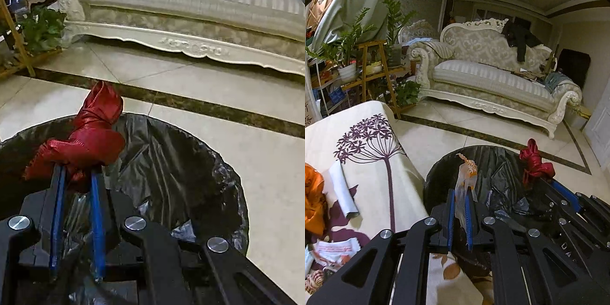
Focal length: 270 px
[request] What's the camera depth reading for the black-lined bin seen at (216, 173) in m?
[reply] About 0.271 m
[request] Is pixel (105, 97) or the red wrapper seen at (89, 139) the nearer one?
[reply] The red wrapper seen at (89, 139)
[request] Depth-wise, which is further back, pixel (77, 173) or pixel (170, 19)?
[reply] Pixel (170, 19)
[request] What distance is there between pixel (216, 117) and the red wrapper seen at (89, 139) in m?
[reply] About 1.114 m
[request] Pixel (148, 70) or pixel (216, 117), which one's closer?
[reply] Pixel (216, 117)
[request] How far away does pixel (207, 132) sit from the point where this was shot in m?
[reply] About 1.109 m
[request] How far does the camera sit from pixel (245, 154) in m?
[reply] About 1.041 m
